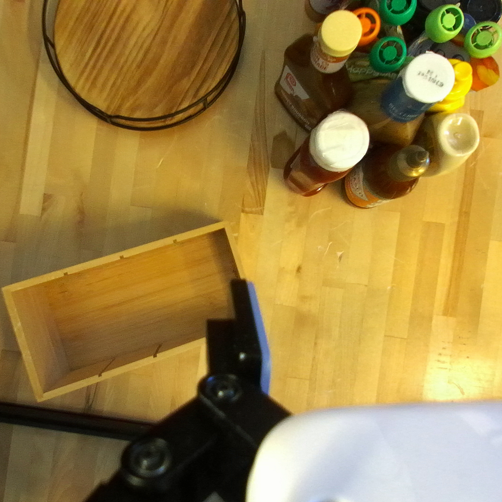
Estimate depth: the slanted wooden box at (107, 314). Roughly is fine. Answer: The slanted wooden box at (107, 314) sits about 24 in away.
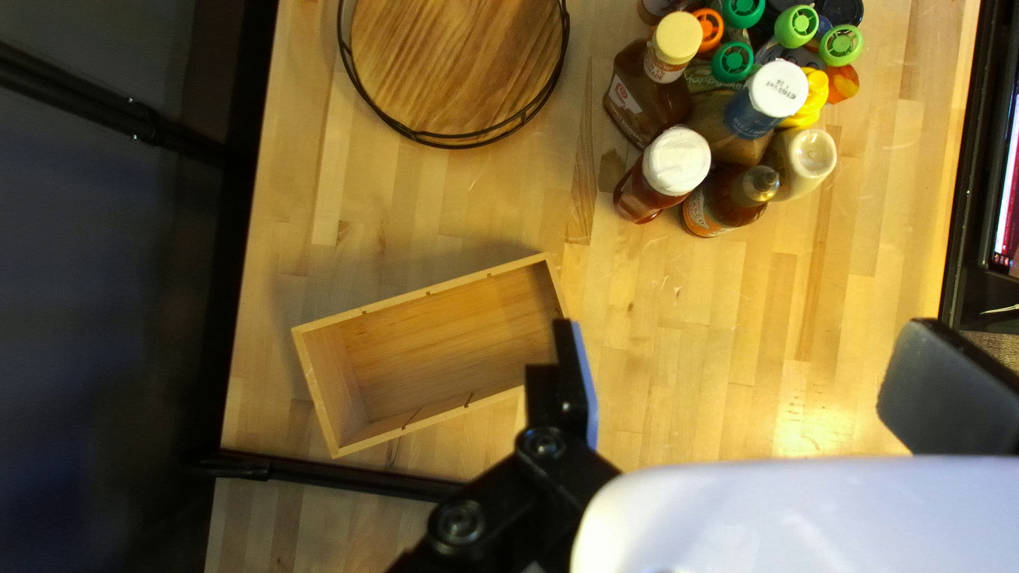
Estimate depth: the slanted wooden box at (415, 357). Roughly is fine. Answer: The slanted wooden box at (415, 357) sits about 24 in away.
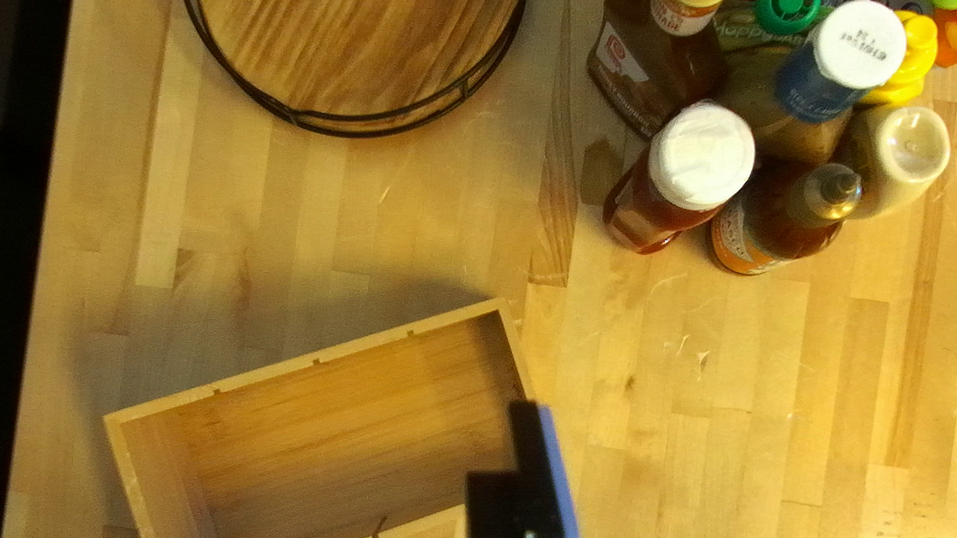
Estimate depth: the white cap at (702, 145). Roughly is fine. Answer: The white cap at (702, 145) sits about 18 in away.
